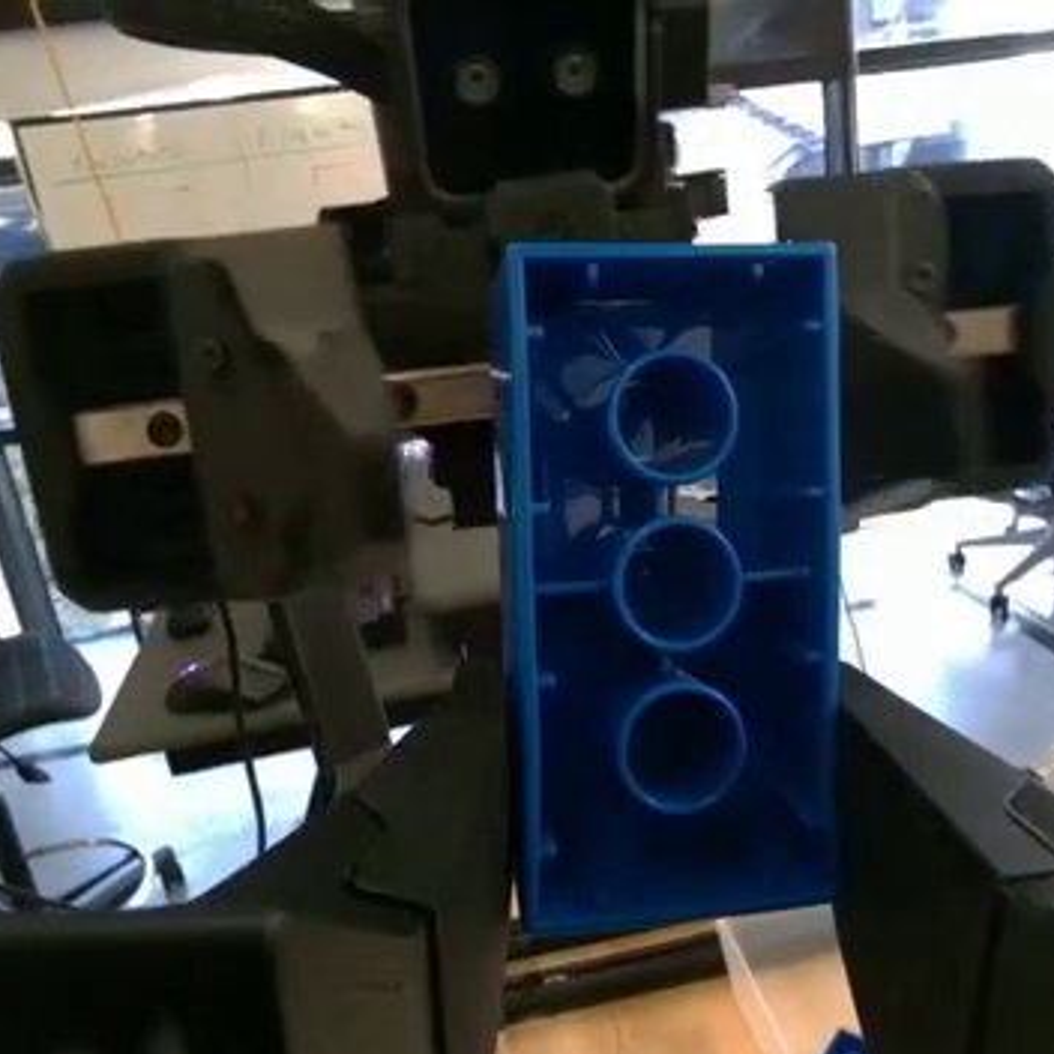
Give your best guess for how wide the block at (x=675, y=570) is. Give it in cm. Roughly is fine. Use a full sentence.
A gripper closing on the block at (x=675, y=570) needs an opening of about 3 cm.

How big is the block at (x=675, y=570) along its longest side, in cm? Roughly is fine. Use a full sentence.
The longest measurement of the block at (x=675, y=570) is around 6 cm.

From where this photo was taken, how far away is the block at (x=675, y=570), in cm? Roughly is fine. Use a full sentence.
From the lens, the block at (x=675, y=570) is about 9 cm away.

